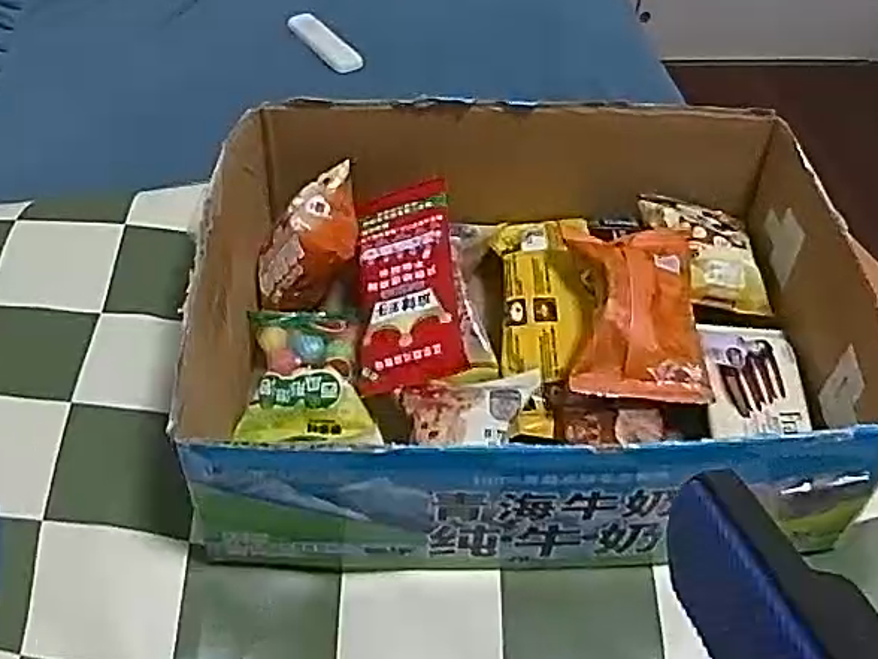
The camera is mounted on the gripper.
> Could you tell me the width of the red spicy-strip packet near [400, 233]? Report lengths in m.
Probably around 0.054 meters.
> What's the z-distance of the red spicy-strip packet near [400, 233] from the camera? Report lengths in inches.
That's 21.1 inches.
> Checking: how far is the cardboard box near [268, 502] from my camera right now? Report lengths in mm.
Around 391 millimeters.
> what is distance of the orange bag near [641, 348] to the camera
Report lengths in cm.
45.6 centimeters.
